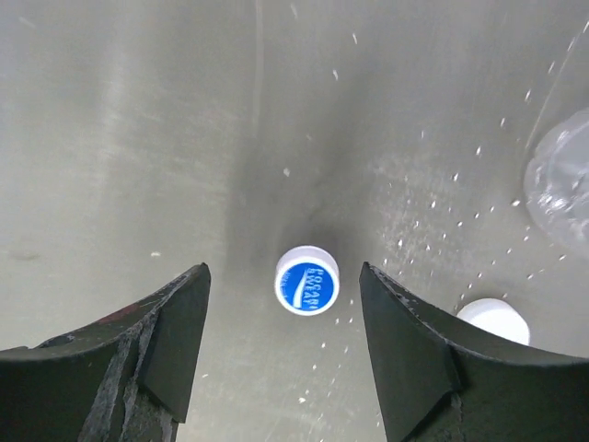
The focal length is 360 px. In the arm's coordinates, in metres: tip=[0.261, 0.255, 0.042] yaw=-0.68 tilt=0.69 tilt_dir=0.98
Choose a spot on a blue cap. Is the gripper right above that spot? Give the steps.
Blue cap: at (306, 281)
Spot straight below the gripper: (288, 261)
Error right in the picture ~ 0.008 m
Error up in the picture ~ -0.009 m
Picture right, in the arm's axes = (cos(yaw), sin(yaw)) = (cos(-0.68), sin(-0.68)) = (0.778, -0.629)
Picture up, in the arm's axes = (-sin(yaw), cos(yaw)) = (0.629, 0.778)
Move = error right * picture right + error up * picture up = 0.008 * (0.778, -0.629) + (-0.009) * (0.629, 0.778) = (0.001, -0.012) m
Goal = tip + move = (0.261, 0.255) + (0.001, -0.012) = (0.262, 0.243) m
Length of the move = sqrt(0.001**2 + (-0.012)**2) = 0.012 m
Lined up (within 0.02 m)? 0.012 < 0.02, so yes
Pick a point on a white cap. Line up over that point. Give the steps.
White cap: at (494, 321)
Spot straight below the gripper: (288, 261)
Error right in the picture ~ 0.100 m
Error up in the picture ~ -0.030 m
Picture right, in the arm's axes = (cos(yaw), sin(yaw)) = (cos(-0.68), sin(-0.68)) = (0.778, -0.629)
Picture up, in the arm's axes = (-sin(yaw), cos(yaw)) = (0.629, 0.778)
Move = error right * picture right + error up * picture up = 0.100 * (0.778, -0.629) + (-0.030) * (0.629, 0.778) = (0.059, -0.086) m
Goal = tip + move = (0.261, 0.255) + (0.059, -0.086) = (0.320, 0.169) m
Length of the move = sqrt(0.059**2 + (-0.086)**2) = 0.104 m
Lined up already (within 0.02 m)? 0.104 >= 0.02, so no
